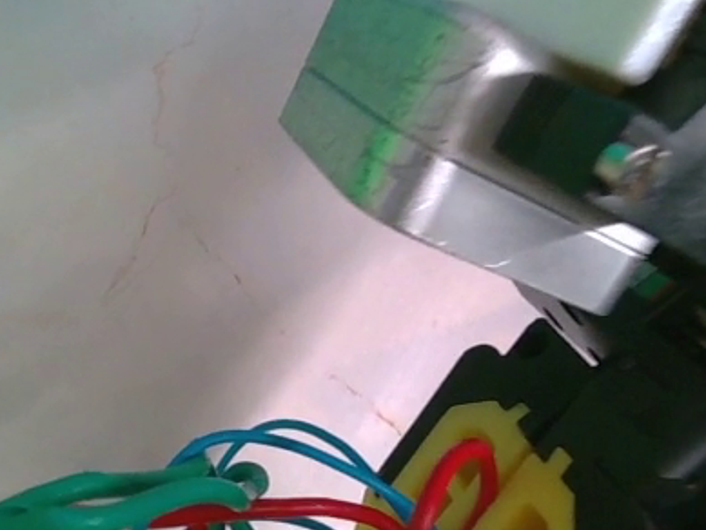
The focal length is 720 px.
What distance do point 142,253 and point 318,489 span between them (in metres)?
0.094

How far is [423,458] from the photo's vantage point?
13.4 centimetres

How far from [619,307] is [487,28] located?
66 millimetres

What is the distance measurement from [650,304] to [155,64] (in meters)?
0.188

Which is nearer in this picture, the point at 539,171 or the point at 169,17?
the point at 539,171

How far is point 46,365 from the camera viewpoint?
0.187m

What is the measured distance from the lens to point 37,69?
8.49 inches

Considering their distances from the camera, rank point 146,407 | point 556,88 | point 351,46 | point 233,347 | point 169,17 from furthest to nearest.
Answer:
1. point 169,17
2. point 233,347
3. point 146,407
4. point 351,46
5. point 556,88

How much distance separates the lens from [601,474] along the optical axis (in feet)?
0.337

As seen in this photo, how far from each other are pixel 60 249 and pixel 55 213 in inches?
0.43

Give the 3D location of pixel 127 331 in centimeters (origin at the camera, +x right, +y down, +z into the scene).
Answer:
(-6.5, 1.9, 20.5)

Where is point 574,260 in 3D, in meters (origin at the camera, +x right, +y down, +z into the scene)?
(0.025, 0.000, 0.082)

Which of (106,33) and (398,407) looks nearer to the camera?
(106,33)

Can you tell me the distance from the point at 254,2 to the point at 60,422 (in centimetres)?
18.3

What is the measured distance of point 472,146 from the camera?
0.071 meters

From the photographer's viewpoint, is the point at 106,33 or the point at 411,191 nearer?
the point at 411,191

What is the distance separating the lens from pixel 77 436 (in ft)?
0.608

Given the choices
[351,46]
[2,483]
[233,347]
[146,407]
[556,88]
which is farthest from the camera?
[233,347]

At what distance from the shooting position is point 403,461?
13.8 cm

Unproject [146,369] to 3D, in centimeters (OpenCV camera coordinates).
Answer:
(-6.0, 3.0, 20.5)

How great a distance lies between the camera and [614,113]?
0.220 ft

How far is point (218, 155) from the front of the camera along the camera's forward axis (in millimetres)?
251
